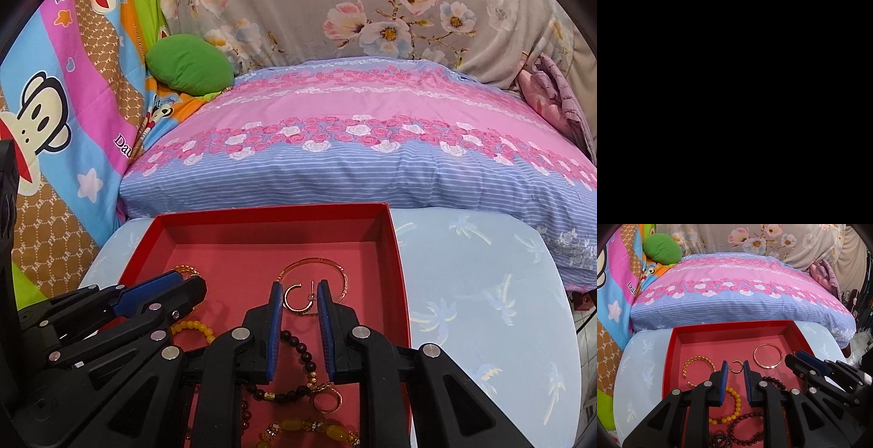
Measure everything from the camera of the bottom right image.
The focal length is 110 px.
i need the depth for the spot at (752, 312)
roughly 27.9cm
Of the two, the spot at (658, 267) and the red box at (792, 330), which is closest to the camera?
the red box at (792, 330)
How far off is the spot at (815, 362) from whoever took this picture?
roughly 10.4cm
Is the spot at (744, 335) less than 30cm out from the lens? Answer yes or no.
yes
what is distance of the spot at (660, 391) to the camera
roughly 13.4cm
What distance is the spot at (679, 294) from the camera at?
roughly 25.9cm
